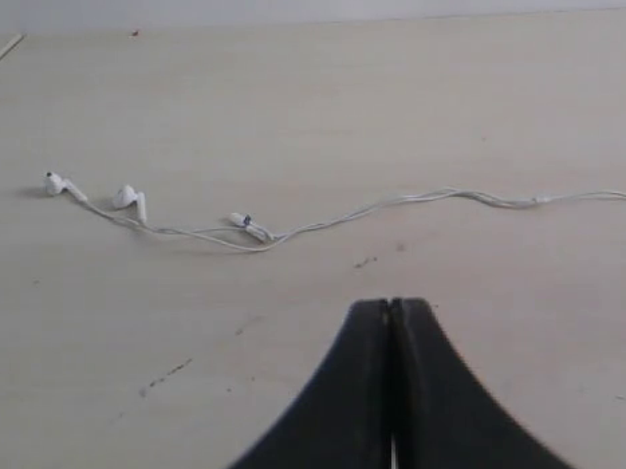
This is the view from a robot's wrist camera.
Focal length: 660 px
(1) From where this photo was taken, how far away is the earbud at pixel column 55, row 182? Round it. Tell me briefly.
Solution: Looks like 47 cm.
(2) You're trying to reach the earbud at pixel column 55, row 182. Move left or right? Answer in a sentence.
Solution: It's left for the earbud at pixel column 55, row 182.
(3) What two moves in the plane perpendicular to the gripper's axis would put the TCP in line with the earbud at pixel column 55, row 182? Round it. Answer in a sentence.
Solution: Move the gripper 23 cm to the left and 10 cm down.
